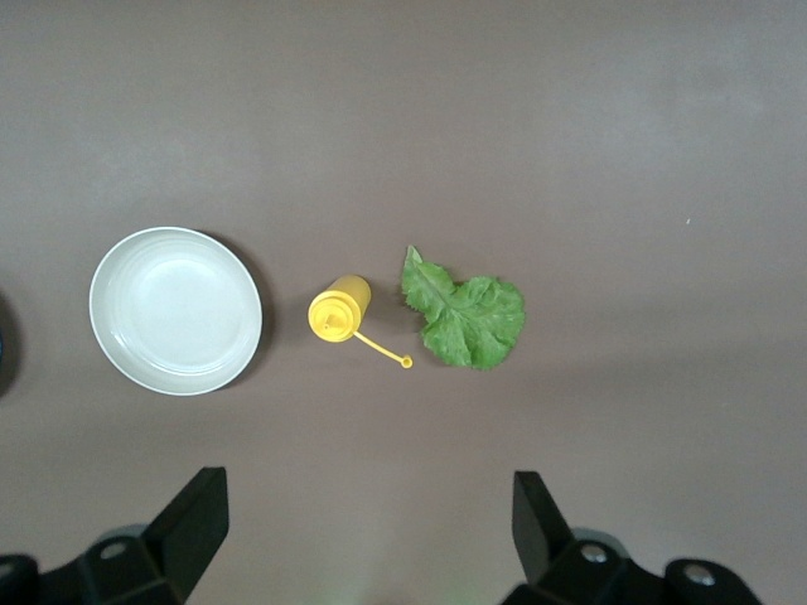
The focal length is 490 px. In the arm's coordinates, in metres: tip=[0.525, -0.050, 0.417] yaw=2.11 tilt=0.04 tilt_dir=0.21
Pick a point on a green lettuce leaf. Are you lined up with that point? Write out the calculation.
Green lettuce leaf: pixel (467, 322)
Spot straight below the gripper: (398, 299)
Offset right in the image ≈ 0.078 m
Offset up in the image ≈ -0.025 m
Image right, in the arm's axes = (cos(yaw), sin(yaw)) = (cos(2.11), sin(2.11)) = (-0.513, 0.858)
Image up, in the arm's axes = (-sin(yaw), cos(yaw)) = (-0.858, -0.513)
Move = offset right * image right + offset up * image up = 0.078 * (-0.513, 0.858) + (-0.025) * (-0.858, -0.513) = (-0.019, 0.080) m
Goal = tip + move = (0.525, -0.050) + (-0.019, 0.080) = (0.506, 0.030) m
Length of the move = sqrt((-0.019)^2 + 0.080^2) = 0.082 m
Lined up (within 0.02 m)? 0.082 >= 0.02, so no
